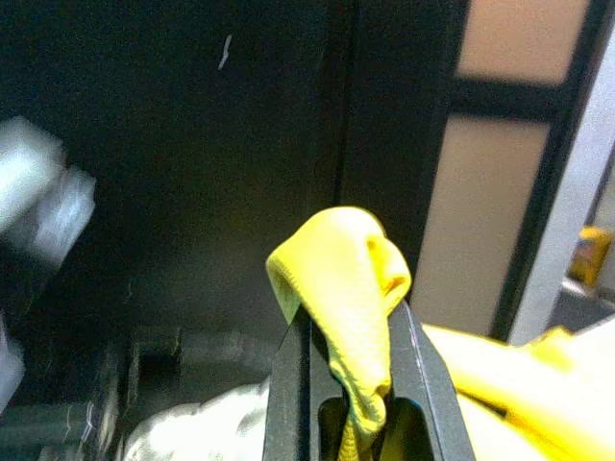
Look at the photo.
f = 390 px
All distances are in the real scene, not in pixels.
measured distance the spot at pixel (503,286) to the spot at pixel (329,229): 103.1 cm.
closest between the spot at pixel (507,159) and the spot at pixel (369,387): The spot at pixel (369,387).
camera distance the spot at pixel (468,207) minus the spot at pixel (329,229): 79.1 cm.
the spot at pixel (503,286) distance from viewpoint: 97.8 cm.
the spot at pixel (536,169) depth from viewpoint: 90.1 cm.
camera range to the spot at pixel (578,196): 94.9 cm.
